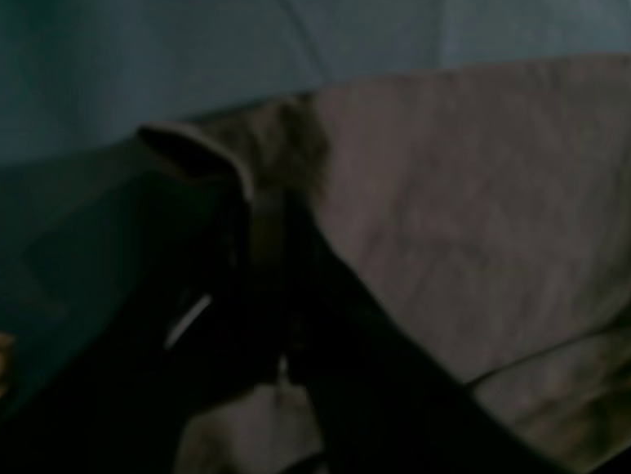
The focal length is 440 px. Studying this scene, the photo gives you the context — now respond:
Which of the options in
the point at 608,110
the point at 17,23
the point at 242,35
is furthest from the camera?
the point at 608,110

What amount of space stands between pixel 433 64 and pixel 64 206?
15.9 centimetres

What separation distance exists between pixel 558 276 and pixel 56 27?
11.38 inches

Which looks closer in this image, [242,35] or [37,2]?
[37,2]

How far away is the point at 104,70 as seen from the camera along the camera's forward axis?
13.0cm

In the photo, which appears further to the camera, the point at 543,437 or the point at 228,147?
the point at 543,437

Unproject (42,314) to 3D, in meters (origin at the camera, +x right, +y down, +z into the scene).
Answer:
(-0.087, 0.025, 0.131)

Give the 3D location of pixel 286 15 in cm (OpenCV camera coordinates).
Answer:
(-1.1, -7.8, 16.0)

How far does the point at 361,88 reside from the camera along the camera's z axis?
0.184 metres

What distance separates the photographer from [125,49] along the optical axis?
13.2 cm

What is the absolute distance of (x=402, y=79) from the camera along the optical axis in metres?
0.194

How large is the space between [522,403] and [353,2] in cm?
25.3

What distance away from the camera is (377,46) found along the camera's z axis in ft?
0.605

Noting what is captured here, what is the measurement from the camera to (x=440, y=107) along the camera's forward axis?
209 mm

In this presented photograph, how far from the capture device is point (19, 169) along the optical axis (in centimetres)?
12.1

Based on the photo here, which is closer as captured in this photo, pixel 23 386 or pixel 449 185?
pixel 23 386

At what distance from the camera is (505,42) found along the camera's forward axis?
22.4cm

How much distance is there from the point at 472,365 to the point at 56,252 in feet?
0.733

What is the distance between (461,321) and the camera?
24.6cm

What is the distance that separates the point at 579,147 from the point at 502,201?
69 millimetres

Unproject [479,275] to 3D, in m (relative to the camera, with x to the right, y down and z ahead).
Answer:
(0.086, 0.021, 0.247)

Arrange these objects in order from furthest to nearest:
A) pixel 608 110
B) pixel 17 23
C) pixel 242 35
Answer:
pixel 608 110 → pixel 242 35 → pixel 17 23
